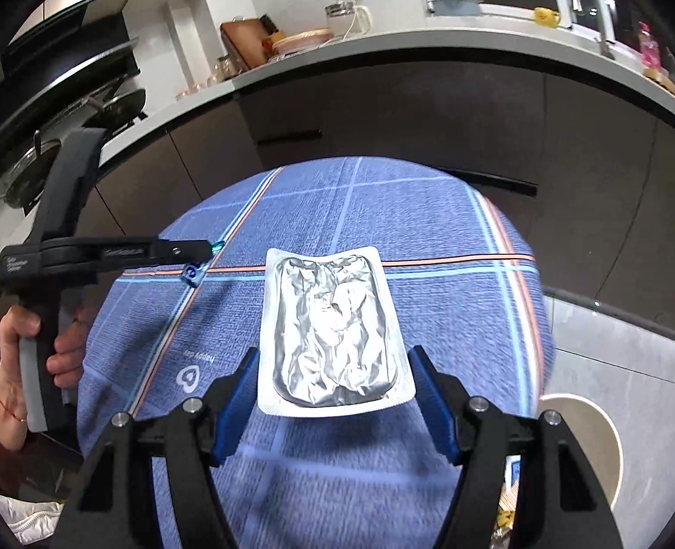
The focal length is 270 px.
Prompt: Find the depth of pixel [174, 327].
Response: 0.237 meters

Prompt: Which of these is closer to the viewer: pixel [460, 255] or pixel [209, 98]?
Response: pixel [460, 255]

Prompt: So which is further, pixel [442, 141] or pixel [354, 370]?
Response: pixel [442, 141]

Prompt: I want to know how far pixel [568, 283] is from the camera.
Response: 0.655 meters

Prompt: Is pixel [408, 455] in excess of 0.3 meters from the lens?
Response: no

